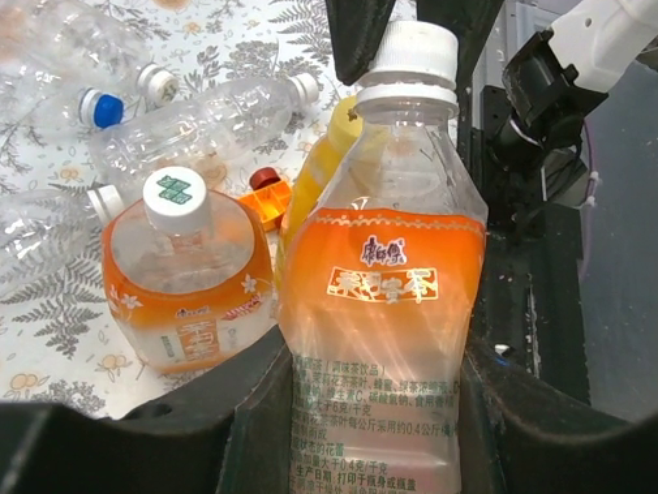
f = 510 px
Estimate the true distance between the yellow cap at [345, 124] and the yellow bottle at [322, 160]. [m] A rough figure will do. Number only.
0.03
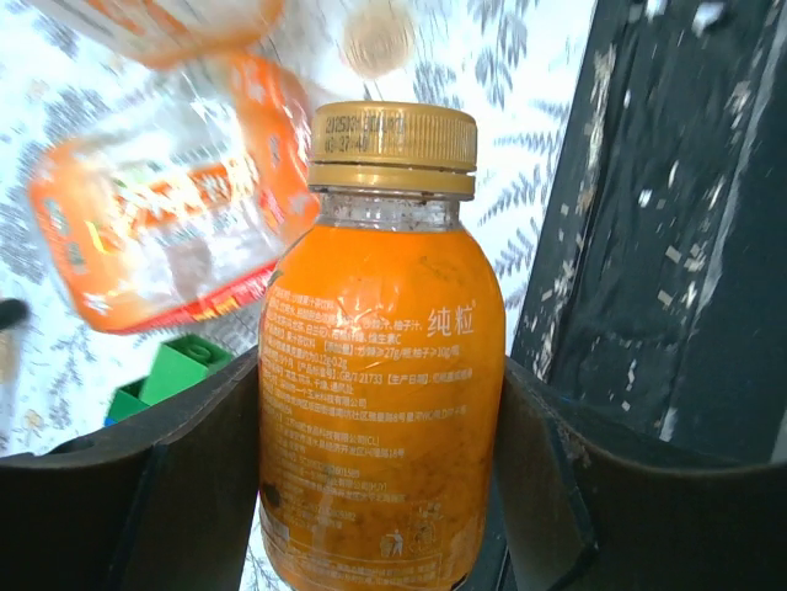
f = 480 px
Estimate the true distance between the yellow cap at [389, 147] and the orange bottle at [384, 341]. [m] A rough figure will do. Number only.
0.04
